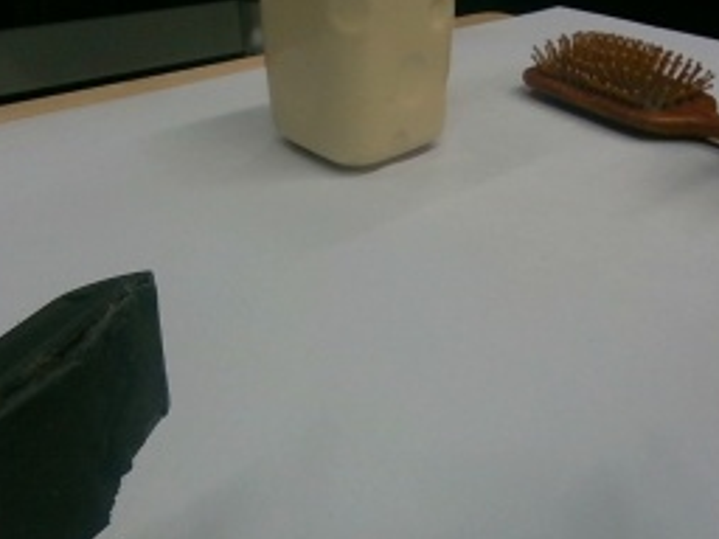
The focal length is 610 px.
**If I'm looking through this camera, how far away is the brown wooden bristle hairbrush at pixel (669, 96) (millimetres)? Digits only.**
380

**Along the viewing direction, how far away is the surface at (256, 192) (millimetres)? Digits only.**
321

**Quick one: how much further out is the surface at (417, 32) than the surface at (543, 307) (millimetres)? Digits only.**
71

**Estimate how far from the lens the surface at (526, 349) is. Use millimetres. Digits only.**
216

